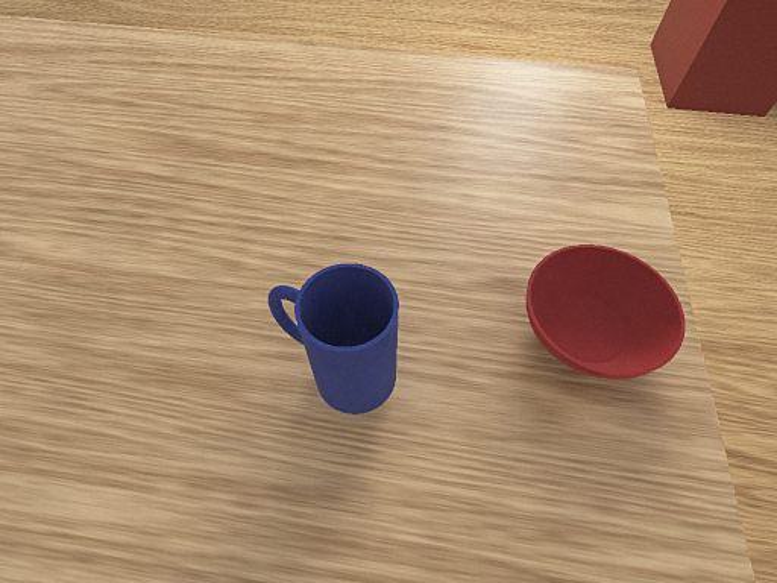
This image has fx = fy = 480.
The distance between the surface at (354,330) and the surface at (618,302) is 0.232 metres.
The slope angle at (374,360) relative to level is 90 deg.
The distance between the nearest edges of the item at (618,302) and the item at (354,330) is 0.108 metres.
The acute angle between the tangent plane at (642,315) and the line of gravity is 42 deg.
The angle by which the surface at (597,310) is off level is 2 deg.
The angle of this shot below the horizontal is 57 deg.
